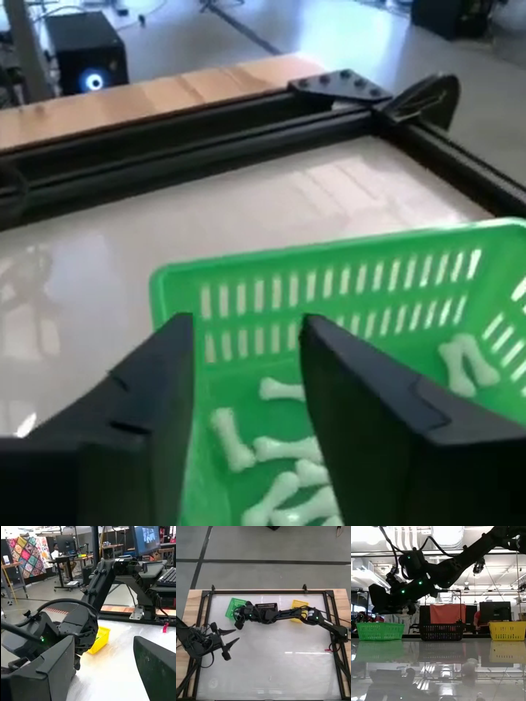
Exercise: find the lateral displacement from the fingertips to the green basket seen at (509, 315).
Right: 109 mm
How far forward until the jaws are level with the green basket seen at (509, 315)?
75 mm
